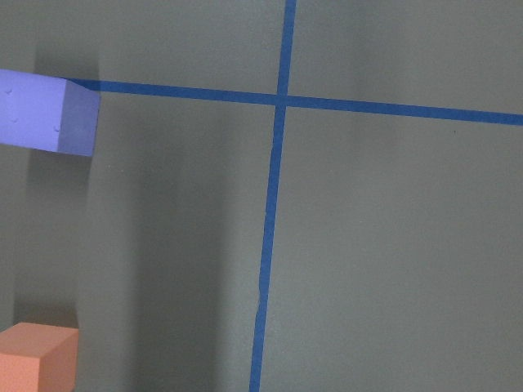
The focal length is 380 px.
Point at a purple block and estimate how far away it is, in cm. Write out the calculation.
Pixel: (47, 113)
Edges: (41, 149), (51, 78)
Apparent size = √((51 - 41)² + (149 - 78)²) = 72 px
Physical size ≈ 5.8 cm
Depth = focal length · physical size / apparent size = 380 · 5.8 / 72 = 30.6 cm
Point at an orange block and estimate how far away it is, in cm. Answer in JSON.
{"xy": [38, 353], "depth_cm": 32.1}
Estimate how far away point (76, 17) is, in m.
0.365
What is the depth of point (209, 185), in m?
0.365
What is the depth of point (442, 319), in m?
0.362
